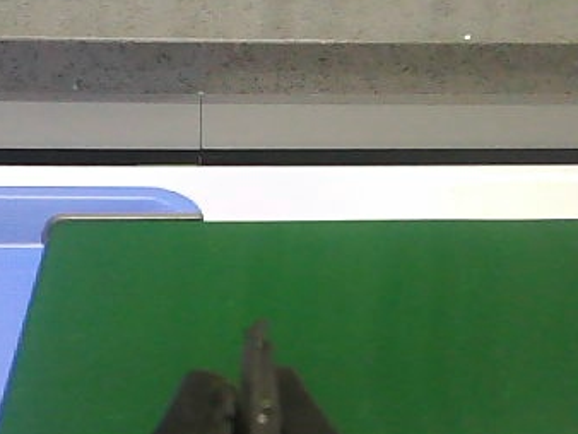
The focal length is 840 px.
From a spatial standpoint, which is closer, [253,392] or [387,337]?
[253,392]

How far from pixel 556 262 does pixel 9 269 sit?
298 mm

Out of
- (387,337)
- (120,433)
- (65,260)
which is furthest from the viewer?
(65,260)

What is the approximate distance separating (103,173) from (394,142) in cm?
20.5

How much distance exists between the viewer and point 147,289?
0.374 metres

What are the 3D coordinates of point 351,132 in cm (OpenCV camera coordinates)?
(4.3, -5.9, 59.4)

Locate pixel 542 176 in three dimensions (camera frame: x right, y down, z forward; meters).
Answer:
(0.179, -0.028, 0.610)

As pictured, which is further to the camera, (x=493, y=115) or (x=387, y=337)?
(x=493, y=115)

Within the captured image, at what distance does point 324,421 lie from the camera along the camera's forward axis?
0.096 meters

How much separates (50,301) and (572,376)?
0.219m

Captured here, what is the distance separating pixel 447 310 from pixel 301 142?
0.248 metres

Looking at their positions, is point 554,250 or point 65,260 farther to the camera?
point 554,250

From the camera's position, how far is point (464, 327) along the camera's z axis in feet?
1.200

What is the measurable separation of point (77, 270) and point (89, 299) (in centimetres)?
2.2

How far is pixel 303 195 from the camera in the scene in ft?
1.867

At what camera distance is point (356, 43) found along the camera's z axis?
0.549 metres

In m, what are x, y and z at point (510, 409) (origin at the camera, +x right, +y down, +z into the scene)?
(0.084, 0.073, 0.327)

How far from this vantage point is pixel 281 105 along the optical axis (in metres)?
0.576

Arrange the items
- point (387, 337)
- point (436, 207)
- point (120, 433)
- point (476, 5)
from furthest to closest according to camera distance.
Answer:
point (476, 5) → point (436, 207) → point (387, 337) → point (120, 433)

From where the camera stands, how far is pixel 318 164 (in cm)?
60.3

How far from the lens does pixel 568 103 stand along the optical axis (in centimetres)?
58.9

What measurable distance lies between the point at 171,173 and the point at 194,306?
0.231 meters

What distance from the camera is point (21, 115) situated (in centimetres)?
57.0
